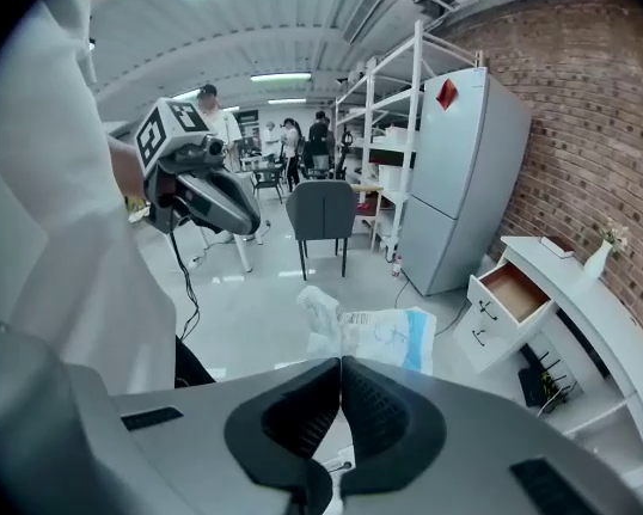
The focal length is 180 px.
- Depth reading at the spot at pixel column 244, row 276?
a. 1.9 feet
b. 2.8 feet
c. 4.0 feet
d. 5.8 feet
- d
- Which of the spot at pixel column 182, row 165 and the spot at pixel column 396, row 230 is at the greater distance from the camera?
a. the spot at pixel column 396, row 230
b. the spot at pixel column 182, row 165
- a
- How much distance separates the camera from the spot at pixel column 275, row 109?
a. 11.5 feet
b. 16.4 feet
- b
